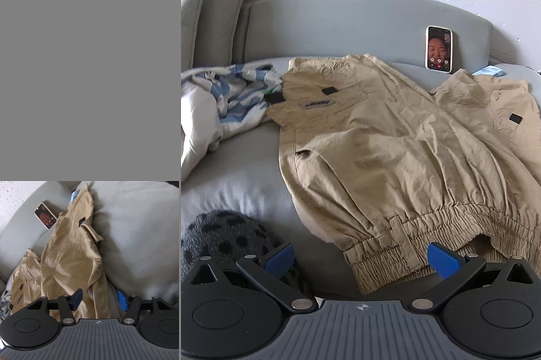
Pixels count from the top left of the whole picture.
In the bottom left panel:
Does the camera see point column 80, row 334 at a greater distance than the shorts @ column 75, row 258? no
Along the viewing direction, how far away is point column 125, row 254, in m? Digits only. 0.178
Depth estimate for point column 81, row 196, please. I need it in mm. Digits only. 345
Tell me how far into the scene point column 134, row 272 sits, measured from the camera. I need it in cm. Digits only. 16.2
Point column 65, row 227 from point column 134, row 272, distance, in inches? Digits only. 12.6
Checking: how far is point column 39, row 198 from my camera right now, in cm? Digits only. 42.4
